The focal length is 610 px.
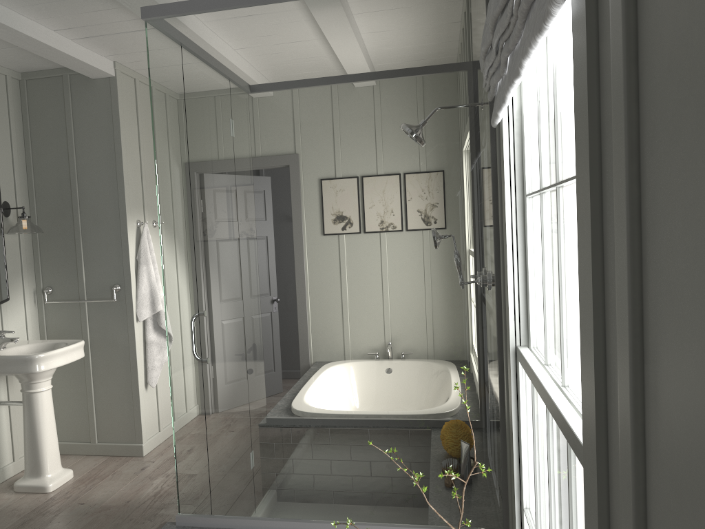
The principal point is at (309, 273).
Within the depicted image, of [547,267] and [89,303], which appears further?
[89,303]

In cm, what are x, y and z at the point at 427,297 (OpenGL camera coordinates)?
(39, -8, -204)

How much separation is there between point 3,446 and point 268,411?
2.74m

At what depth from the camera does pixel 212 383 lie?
2227 millimetres

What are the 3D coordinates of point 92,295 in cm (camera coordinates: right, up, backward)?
(-156, -15, -437)

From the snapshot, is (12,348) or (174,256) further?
(12,348)

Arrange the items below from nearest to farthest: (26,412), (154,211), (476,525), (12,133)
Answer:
1. (476,525)
2. (26,412)
3. (12,133)
4. (154,211)

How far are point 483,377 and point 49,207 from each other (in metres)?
3.51

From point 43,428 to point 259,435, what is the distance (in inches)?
89.3

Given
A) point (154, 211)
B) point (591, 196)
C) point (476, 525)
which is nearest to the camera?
point (591, 196)

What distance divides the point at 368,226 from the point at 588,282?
51.7 inches

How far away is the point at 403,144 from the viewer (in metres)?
2.03

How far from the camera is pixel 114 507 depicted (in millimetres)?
3538

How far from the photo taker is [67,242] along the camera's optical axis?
4.38m

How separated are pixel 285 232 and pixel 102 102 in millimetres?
2725

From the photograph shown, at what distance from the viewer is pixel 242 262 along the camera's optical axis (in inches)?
85.5

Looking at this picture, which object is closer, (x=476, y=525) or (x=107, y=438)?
(x=476, y=525)

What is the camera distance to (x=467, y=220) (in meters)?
2.00

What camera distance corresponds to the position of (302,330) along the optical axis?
2.14 meters

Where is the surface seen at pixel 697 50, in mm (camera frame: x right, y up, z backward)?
(297, 171, -466)

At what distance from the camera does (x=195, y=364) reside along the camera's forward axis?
224cm

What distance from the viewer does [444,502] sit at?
208cm

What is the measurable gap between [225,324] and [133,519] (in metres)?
1.80
